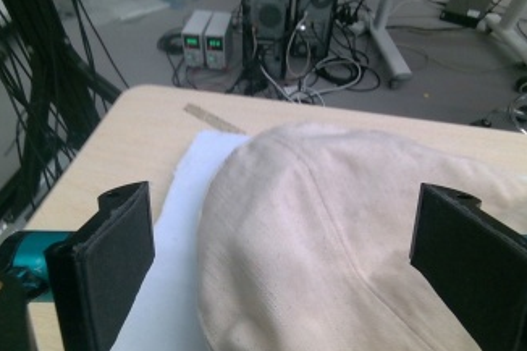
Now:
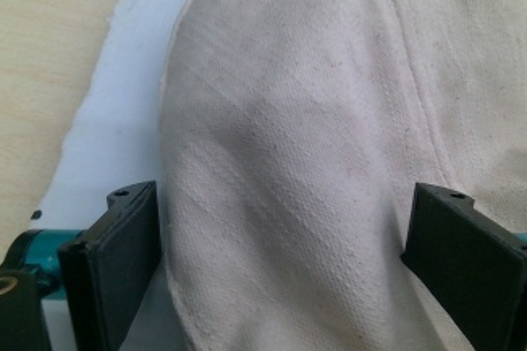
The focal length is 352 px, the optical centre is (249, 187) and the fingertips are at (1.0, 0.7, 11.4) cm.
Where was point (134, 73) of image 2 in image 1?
[186, 205]
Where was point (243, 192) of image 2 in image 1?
[232, 268]
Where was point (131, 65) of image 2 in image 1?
[184, 201]
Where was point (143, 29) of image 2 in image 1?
[192, 179]
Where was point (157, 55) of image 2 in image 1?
[198, 195]
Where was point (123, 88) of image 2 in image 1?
[179, 214]
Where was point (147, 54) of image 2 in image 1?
[193, 193]
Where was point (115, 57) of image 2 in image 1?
[175, 195]
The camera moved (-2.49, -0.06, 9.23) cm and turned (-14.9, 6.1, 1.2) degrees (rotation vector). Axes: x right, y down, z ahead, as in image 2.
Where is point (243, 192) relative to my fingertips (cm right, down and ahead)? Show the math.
Same point in image 1: (232, 268)
Lens distortion: small
Without the rotation = (232, 268) rotated by (14.9, -6.1, -1.2) degrees = (196, 176)
Parallax in x = 196 - 243 = -47 px
Pixels from centre = 196 - 249 = -53 px
Depth = (focal length × move right - pixels from centre × move ahead) / parallax = (352 × (-2.49) - (-53) × 9.23) / (-47) = (-876.48 - (-489.19)) / (-47) = -387.29 / (-47) = 8.2 cm
Right of the camera = (x - centre x) × depth / focal length = (243 - 249) × 8.2 / 352 = -0.1 cm
Down from the camera = (y - centre y) × depth / focal length = (192 - 187) × 8.2 / 352 = 0.1 cm
From the fingertips = (right, down, depth) - fingertips = (-0.1, 0.1, 8.2) - (1.0, 0.7, 11.4) = (-1.1, -0.6, -3.2) cm
Between the fingers? maybe
